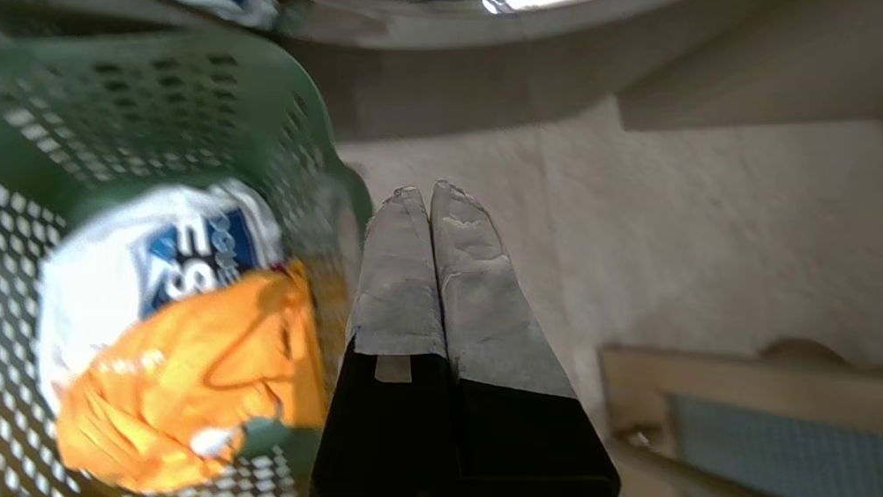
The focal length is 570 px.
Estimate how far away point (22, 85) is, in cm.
40.8
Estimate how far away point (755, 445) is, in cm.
56.6
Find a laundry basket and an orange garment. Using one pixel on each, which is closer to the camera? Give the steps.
Laundry basket: at (23, 132), depth ≈ 45.7 cm
Orange garment: at (212, 366), depth ≈ 52.2 cm
Comparison: 45.7 < 52.2
Closer: laundry basket
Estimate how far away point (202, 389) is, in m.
0.53
